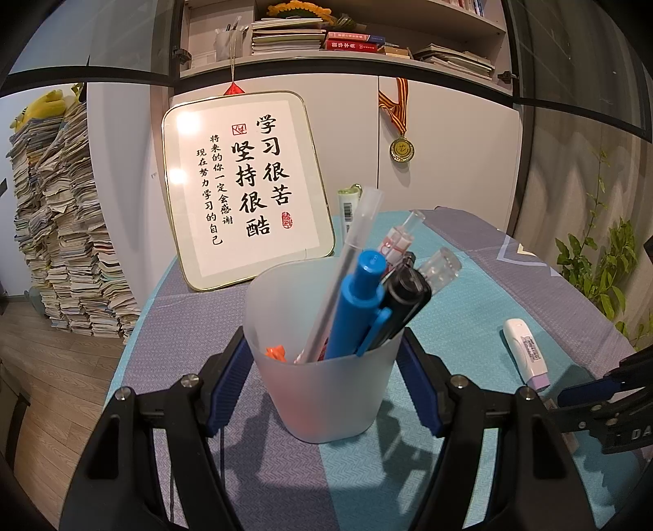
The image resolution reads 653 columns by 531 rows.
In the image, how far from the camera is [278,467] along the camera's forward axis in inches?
4.46

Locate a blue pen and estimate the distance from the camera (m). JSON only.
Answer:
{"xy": [355, 302], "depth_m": 0.056}

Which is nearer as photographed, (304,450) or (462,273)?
(304,450)

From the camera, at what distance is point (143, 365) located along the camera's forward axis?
0.552ft

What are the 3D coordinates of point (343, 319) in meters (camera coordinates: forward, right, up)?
(0.062, 0.004, -0.013)

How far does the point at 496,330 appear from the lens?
0.661 feet

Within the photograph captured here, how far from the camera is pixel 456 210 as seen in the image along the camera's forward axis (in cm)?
50.6

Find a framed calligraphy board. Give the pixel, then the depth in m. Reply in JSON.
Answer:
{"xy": [244, 184], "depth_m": 0.273}

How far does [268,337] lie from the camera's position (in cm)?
12.4

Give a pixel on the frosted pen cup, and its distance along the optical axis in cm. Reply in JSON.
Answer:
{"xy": [322, 367], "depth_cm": 8.0}

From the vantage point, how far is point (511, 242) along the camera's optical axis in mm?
358

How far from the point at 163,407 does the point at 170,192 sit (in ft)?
0.835

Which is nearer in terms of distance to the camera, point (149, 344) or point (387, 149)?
point (149, 344)

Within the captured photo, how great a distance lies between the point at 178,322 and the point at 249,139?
22.7cm

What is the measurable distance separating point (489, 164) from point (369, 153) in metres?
0.406

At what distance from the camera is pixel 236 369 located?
8.9 centimetres

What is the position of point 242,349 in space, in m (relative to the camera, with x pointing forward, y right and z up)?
(0.097, -0.036, -0.035)

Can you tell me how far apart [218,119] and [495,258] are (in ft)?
1.403

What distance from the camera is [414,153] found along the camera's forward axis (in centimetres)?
58.8

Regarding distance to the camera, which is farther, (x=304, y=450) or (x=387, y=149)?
(x=387, y=149)
